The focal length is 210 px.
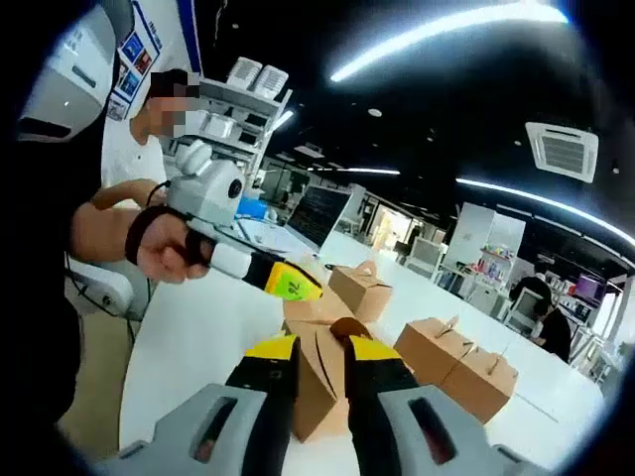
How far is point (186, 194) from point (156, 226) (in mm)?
43

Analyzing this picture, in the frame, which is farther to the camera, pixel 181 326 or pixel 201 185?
pixel 181 326

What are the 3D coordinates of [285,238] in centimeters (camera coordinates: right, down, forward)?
(-14.6, -0.5, 83.1)

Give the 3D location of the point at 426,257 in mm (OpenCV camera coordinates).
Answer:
(1400, 235, 2563)

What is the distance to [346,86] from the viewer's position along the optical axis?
246.4cm

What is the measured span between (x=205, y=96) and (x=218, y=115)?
57.5 cm

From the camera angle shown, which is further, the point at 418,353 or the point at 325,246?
the point at 325,246

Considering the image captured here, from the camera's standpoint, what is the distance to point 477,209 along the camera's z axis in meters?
3.93

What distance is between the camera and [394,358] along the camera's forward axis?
76 mm

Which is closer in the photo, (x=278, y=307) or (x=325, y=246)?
(x=278, y=307)

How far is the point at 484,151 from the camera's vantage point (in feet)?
7.34

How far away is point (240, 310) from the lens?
30.1 centimetres

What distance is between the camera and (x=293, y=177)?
566.7cm

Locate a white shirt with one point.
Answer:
(134, 164)

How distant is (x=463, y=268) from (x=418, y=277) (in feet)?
8.92

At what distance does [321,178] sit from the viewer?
5.80m

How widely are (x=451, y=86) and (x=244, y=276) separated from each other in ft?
8.66

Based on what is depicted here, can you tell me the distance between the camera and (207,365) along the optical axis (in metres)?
0.17
